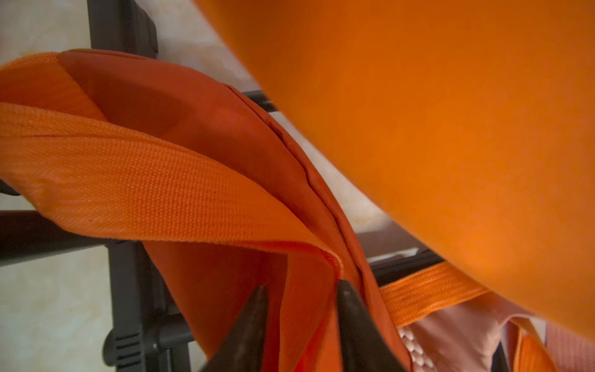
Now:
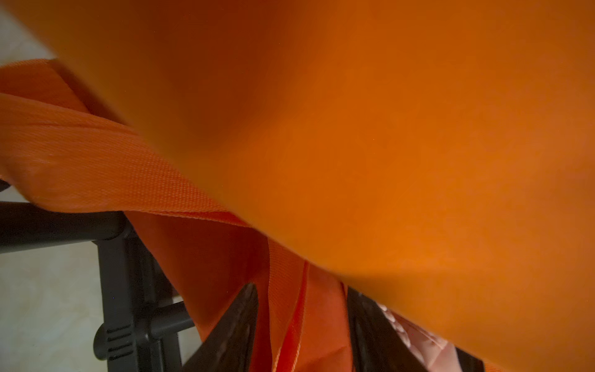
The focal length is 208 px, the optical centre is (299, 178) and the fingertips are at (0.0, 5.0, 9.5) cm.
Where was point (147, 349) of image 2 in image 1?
[155, 359]
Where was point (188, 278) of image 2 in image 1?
[194, 300]
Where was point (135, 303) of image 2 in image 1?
[145, 309]
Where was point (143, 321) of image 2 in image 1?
[151, 329]
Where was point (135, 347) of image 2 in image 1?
[143, 356]
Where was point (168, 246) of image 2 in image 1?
[174, 262]
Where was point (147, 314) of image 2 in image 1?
[156, 322]
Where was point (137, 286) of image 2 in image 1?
[146, 291]
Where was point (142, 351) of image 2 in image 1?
[150, 361]
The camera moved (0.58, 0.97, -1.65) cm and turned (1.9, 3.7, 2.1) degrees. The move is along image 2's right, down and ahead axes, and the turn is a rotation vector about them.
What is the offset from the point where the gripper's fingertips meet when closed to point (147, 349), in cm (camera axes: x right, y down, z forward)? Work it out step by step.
Match in image 1: (155, 359)
Lens distortion: small
Corrected for the turn = (155, 359) rotated by (-1.9, -3.7, -2.1) degrees = (137, 387)
Disparity in y = 387 - 349 = 38 px
Pixels from centre = 387 - 178 = 209 px
Depth = (focal length · move down - pixels from centre · move ahead) / disparity = (208 · 0.97 - 209 · (-1.65)) / 38 = (201.76 - (-344.85)) / 38 = 546.61 / 38 = 14.4 cm
Right of the camera ≈ -10.6 cm
Down from the camera ≈ 11.1 cm
Offset = (right, down, depth) - fingertips = (-10.6, 11.1, 14.4) - (0.0, 5.0, 9.5) = (-10.6, 6.1, 4.9) cm
Between the fingers? no
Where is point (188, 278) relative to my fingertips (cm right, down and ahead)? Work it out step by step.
Match in image 1: (194, 300)
Lens distortion: small
Corrected for the turn = (194, 300) rotated by (-1.9, -3.7, -2.1) degrees = (179, 318)
Disparity in y = 318 - 278 = 40 px
Pixels from centre = 318 - 178 = 140 px
Depth = (focal length · move down - pixels from centre · move ahead) / disparity = (208 · 0.97 - 140 · (-1.65)) / 40 = (201.76 - (-231)) / 40 = 432.76 / 40 = 10.8 cm
Right of the camera ≈ -5.8 cm
Down from the camera ≈ 4.8 cm
Offset = (right, down, depth) - fingertips = (-5.8, 4.8, 10.8) - (0.0, 5.0, 9.5) = (-5.8, -0.2, 1.3) cm
Between the fingers? no
